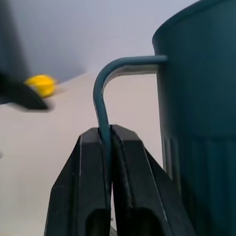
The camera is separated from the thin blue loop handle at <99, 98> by 3.4 inches.
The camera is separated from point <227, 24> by 3.0 inches.
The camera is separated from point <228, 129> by 3.1 inches.
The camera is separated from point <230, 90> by 3.1 inches.
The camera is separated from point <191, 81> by 3.3 inches.
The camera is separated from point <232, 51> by 3.1 inches.
